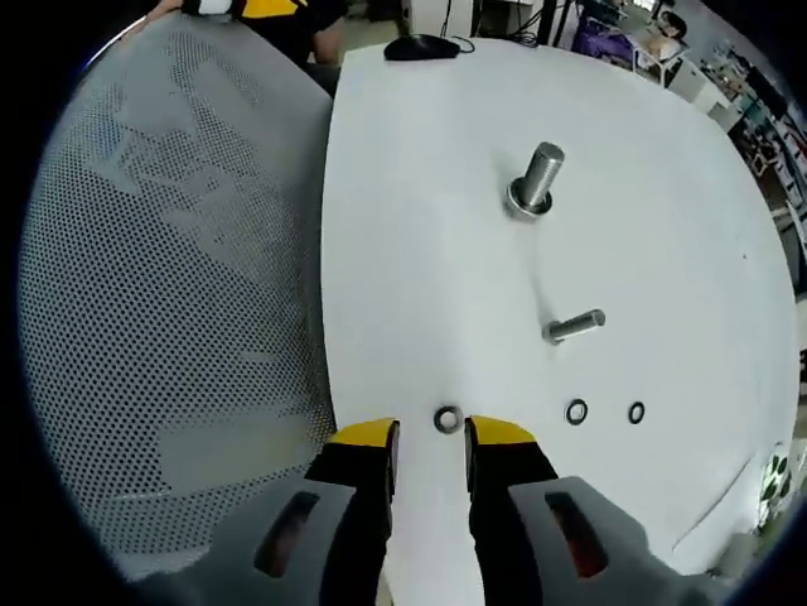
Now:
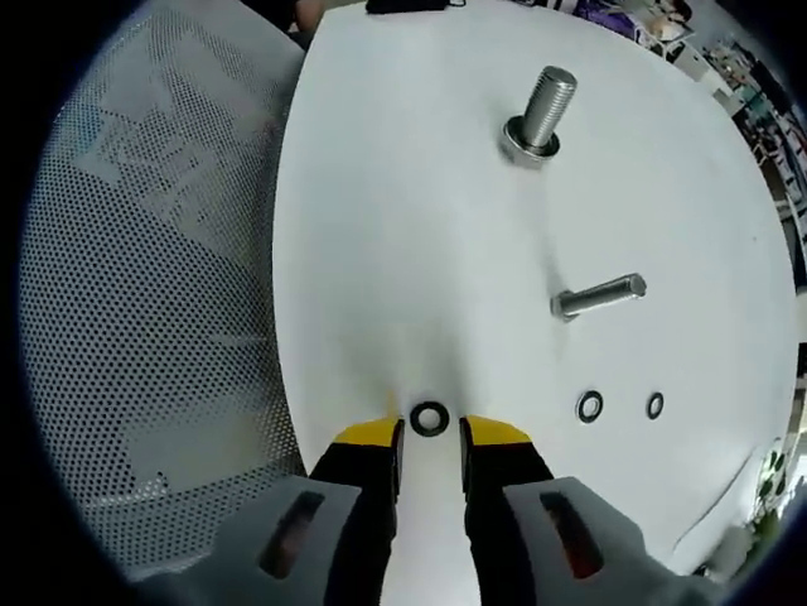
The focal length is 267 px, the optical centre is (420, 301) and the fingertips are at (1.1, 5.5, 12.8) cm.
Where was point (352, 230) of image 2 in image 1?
[378, 270]
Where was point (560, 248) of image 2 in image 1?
[549, 287]
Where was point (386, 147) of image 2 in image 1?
[407, 201]
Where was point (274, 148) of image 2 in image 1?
[309, 185]
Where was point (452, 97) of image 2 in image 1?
[462, 156]
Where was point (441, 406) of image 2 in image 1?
[456, 408]
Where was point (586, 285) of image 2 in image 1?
[569, 317]
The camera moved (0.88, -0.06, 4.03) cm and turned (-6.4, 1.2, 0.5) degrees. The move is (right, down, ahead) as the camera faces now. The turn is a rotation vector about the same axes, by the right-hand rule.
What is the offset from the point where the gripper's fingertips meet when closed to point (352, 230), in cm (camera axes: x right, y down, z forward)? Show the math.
In image 1: (378, 270)
Lens distortion: too large to triangulate
Depth ≈ 14.2 cm
Right of the camera ≈ -3.8 cm
Down from the camera ≈ -4.0 cm
From the fingertips = (right, down, depth) - fingertips = (-3.8, -4.0, 14.2) - (1.1, 5.5, 12.8) = (-4.9, -9.5, 1.4) cm
If I closed now, would that point be between the fingertips? no
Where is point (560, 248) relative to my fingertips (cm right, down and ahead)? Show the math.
In image 1: (549, 287)
Lens distortion: too large to triangulate
Depth ≈ 13.8 cm
Right of the camera ≈ 8.2 cm
Down from the camera ≈ -3.1 cm
From the fingertips = (right, down, depth) - fingertips = (8.2, -3.1, 13.8) - (1.1, 5.5, 12.8) = (7.1, -8.6, 1.0) cm
If I closed now, would that point be between the fingertips? no
